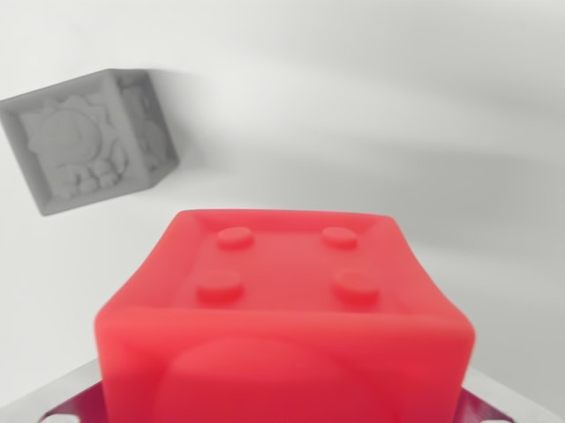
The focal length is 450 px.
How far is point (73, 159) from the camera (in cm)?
20.3
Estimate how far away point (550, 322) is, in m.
0.282
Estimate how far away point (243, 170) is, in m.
0.256
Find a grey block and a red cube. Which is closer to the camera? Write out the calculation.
Grey block: pixel (89, 137), depth ≈ 20.0 cm
Red cube: pixel (259, 316), depth ≈ 6.7 cm
Compare the depths: 6.7 < 20.0
Answer: red cube
